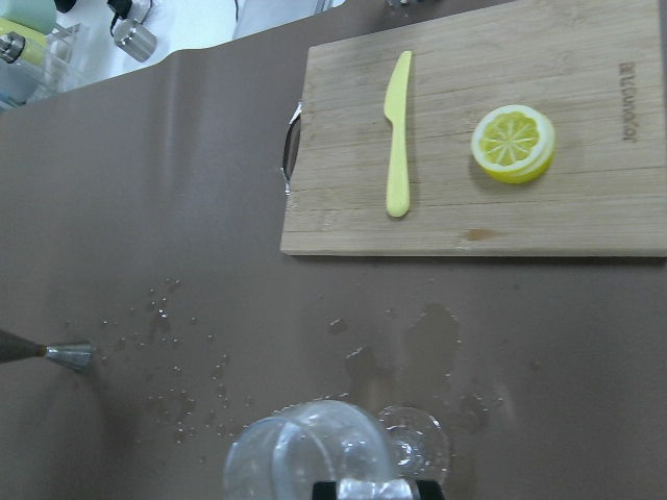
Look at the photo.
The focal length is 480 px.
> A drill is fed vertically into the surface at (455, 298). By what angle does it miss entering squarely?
0 degrees.
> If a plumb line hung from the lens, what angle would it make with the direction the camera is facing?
32 degrees.
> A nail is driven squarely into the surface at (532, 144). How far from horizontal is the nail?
83 degrees.
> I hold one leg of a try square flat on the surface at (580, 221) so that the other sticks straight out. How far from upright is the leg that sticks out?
1 degree.
